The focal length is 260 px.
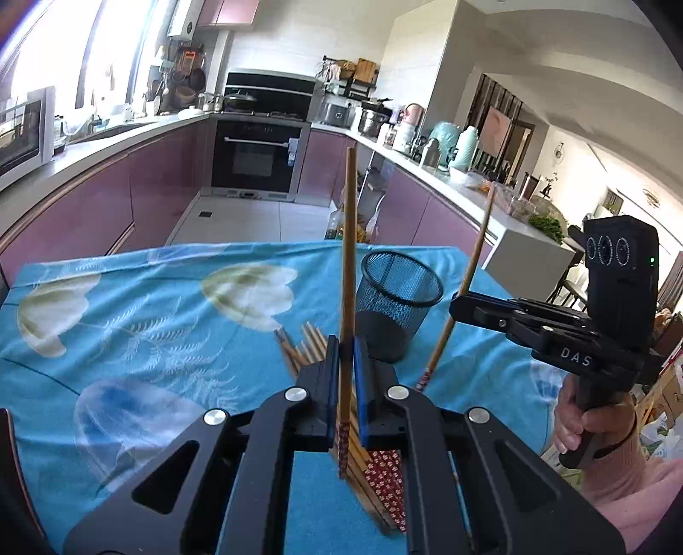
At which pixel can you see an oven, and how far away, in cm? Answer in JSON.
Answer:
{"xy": [256, 156], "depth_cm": 201.2}

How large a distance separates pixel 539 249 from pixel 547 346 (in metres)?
0.839

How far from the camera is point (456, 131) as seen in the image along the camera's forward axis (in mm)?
1357

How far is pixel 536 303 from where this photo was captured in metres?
0.175

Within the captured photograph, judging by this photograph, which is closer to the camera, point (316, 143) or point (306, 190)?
point (316, 143)

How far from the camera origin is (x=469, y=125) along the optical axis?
9.178ft

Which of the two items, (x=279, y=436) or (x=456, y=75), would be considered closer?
(x=279, y=436)

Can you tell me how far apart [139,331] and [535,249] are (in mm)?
1006

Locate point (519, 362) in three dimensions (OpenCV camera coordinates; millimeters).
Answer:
(263, 132, 315)

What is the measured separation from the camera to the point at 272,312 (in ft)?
0.960

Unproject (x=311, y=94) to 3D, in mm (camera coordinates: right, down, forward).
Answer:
(-314, -1742, 2098)

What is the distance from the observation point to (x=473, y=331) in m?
0.353

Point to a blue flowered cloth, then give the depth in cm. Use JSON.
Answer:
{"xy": [141, 325], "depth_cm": 21.5}

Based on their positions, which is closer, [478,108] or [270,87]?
[270,87]

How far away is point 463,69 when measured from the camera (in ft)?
4.151

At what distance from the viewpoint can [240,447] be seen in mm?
64

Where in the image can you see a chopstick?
(349,239)

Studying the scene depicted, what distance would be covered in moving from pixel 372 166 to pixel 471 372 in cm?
159.3

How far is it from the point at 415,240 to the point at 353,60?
88.27 inches

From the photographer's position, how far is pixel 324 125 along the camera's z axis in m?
2.069

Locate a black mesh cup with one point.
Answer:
(401, 295)
